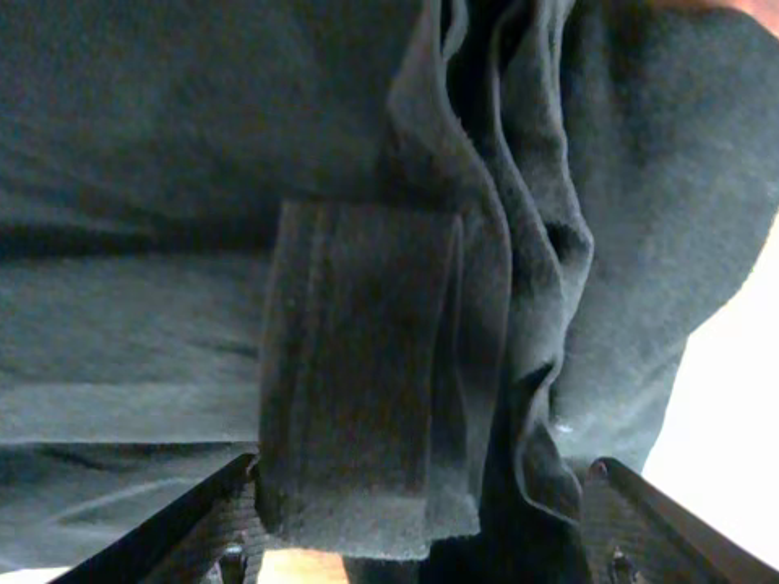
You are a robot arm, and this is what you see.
1. what's the in-plane offset to the dark grey-green cloth garment at (x=583, y=130) from the tool tip's line
Measure in cm.
3.4 to the right, then 5.5 up
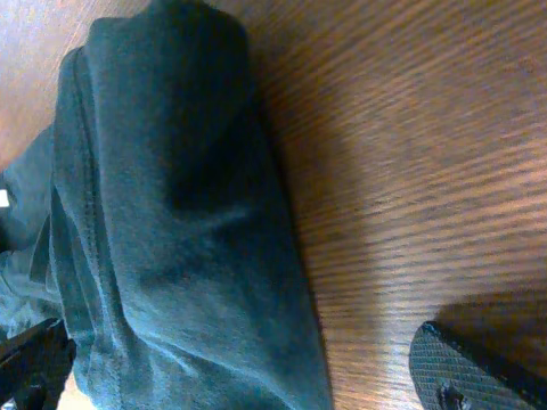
2. what's the in-plane offset to the dark grey-green cloth garment at (x=143, y=237) from the tool tip's line
Measure in cm.
2.8 to the left, then 1.8 up
